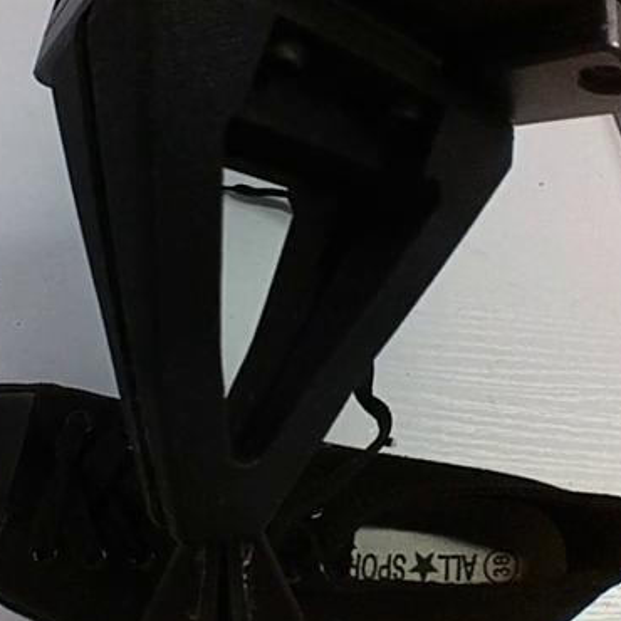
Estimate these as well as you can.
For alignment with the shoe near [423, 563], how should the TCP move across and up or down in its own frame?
2.6 inches to the right, then 3.2 inches down.
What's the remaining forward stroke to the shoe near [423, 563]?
1.8 inches.
